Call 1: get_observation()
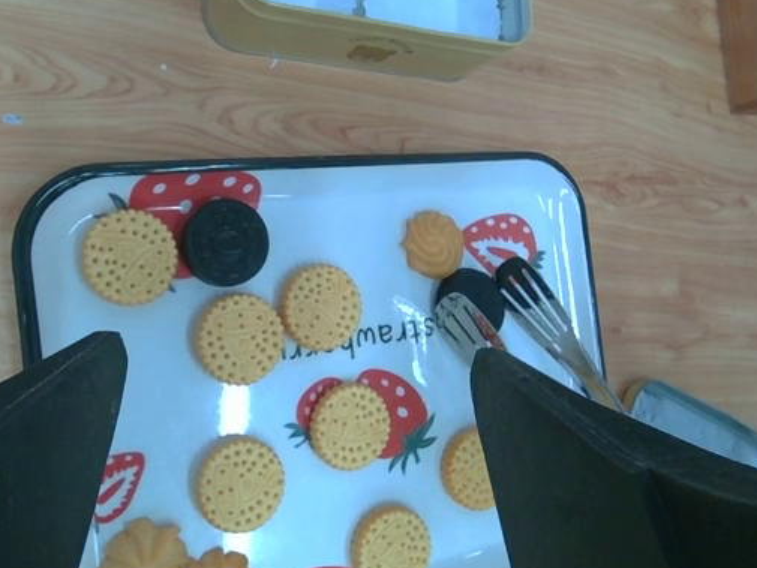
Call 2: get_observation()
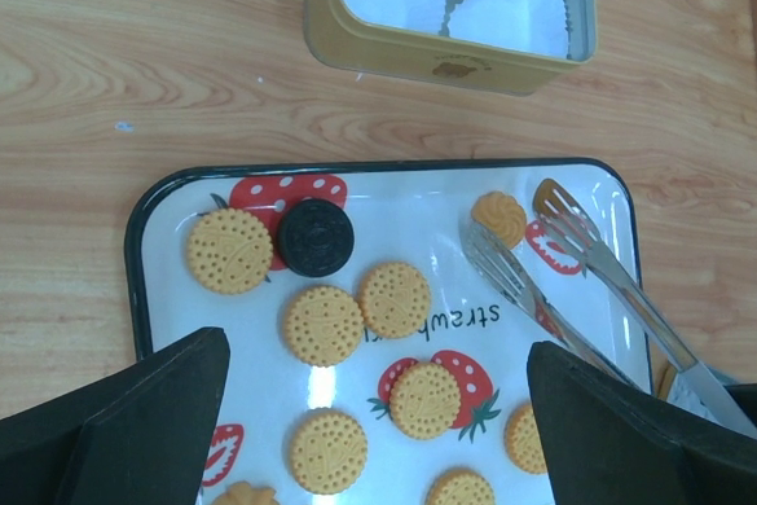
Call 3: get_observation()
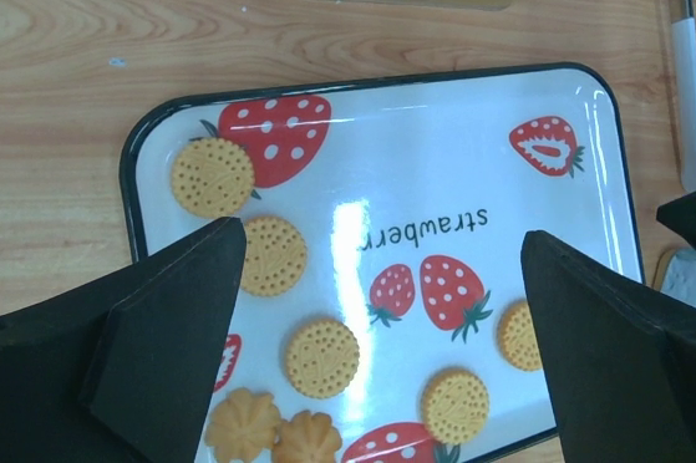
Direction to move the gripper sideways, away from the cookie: right.
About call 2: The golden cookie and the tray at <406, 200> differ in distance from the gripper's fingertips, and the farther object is the tray.
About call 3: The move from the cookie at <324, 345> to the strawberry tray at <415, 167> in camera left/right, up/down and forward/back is 5.8 cm right, 11.0 cm up and 4.0 cm forward.
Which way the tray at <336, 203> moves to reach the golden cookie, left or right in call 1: left.
